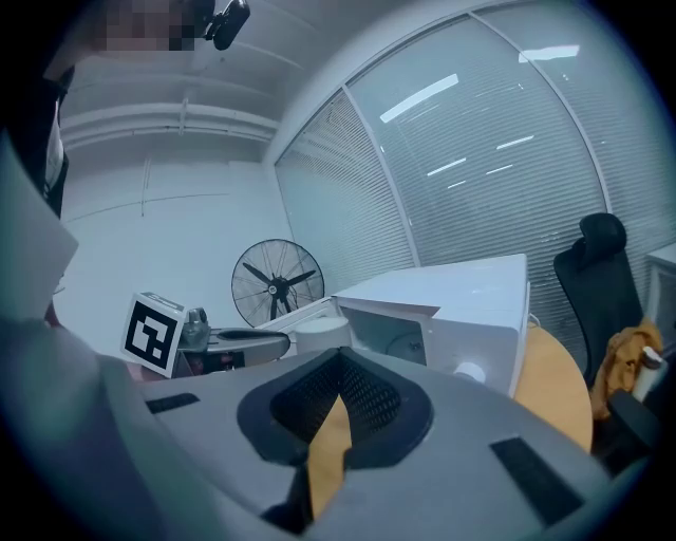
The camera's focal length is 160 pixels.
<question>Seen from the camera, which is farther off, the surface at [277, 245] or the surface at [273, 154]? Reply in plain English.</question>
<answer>The surface at [273, 154] is farther.</answer>
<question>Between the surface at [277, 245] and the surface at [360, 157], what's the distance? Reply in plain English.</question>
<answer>Approximately 85.9 centimeters.</answer>
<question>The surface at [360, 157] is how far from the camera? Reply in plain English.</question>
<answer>About 91.0 centimeters from the camera.</answer>
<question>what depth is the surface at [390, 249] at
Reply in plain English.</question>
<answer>93.5 centimeters, roughly.</answer>
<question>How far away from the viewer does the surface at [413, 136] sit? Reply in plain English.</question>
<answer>The surface at [413, 136] sits about 66.5 centimeters away.</answer>
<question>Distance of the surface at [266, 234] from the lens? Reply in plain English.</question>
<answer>It's about 151.7 centimeters away.</answer>
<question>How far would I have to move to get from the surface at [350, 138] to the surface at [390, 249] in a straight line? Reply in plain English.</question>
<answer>Estimated: 81.3 centimeters.</answer>
